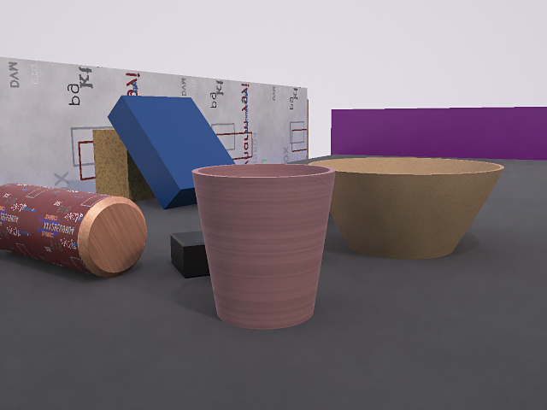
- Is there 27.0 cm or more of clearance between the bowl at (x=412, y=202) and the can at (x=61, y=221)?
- No
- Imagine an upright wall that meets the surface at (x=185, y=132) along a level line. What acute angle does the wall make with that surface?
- 41°
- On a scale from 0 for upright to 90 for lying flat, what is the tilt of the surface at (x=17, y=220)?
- 15°
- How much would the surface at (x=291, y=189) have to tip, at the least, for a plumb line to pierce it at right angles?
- 82°
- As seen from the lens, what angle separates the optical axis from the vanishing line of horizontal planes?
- 9°
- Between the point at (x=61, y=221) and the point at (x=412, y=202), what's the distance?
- 22.7 cm
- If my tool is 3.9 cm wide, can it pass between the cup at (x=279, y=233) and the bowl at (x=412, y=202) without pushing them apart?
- Yes
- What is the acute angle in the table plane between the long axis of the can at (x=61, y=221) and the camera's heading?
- 53°
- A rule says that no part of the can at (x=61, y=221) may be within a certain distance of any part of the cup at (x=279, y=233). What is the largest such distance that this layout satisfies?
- 8.0 cm
